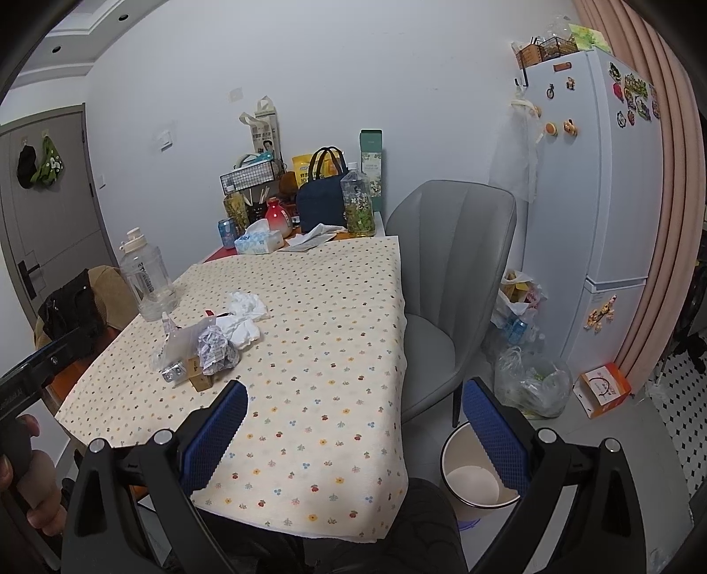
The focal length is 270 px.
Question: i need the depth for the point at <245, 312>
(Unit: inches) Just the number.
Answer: 19.1

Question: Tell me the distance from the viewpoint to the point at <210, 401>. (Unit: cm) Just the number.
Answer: 32.5

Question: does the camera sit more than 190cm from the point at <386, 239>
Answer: no

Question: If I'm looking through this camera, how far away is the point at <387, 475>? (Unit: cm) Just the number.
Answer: 23.3

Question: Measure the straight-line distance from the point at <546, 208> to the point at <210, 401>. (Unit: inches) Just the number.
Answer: 51.0

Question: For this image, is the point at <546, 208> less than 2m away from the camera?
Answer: yes

